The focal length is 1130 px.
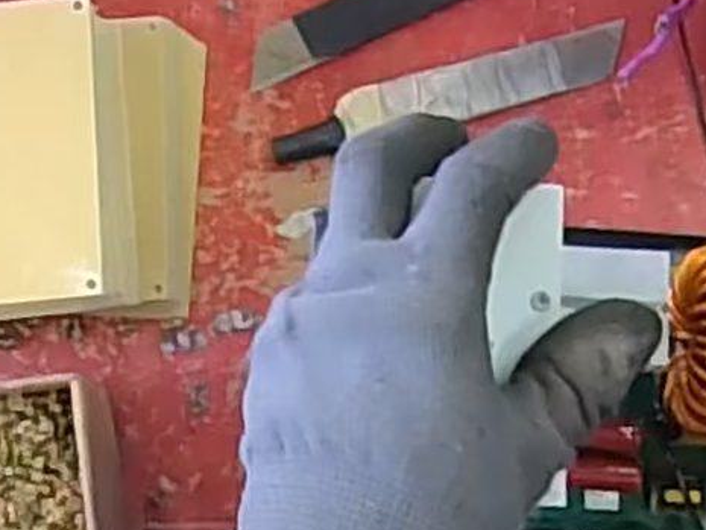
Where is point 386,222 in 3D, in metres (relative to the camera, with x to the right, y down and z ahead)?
(0.009, -0.011, 0.292)

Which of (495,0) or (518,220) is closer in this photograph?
(518,220)

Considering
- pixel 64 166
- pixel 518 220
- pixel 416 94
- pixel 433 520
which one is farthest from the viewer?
pixel 416 94

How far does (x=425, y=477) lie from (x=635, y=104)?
10.88 inches

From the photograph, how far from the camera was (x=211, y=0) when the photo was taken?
1.653 ft

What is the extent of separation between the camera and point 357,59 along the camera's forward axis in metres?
0.50

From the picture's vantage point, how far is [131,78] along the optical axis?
1.576 ft

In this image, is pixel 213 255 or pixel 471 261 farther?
pixel 213 255

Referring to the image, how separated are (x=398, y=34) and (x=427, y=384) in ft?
0.88

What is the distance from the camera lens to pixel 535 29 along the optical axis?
0.50 m

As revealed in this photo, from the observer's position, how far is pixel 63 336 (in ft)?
1.58

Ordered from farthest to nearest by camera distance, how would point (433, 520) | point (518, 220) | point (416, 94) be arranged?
point (416, 94) → point (518, 220) → point (433, 520)

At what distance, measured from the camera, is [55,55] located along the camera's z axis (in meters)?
0.45

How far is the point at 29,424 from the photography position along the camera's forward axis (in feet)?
1.47

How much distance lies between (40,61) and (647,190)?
0.26 m

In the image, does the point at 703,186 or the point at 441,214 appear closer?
the point at 441,214

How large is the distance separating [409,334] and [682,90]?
0.27m

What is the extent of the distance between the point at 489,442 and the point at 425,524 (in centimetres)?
2.4

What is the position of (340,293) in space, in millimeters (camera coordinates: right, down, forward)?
(-3, 7, 282)

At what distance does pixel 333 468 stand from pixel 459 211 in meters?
0.07

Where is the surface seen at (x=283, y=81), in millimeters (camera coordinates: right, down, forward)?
(-31, -81, 496)

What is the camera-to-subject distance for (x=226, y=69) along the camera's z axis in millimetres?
498

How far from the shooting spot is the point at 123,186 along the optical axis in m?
0.47
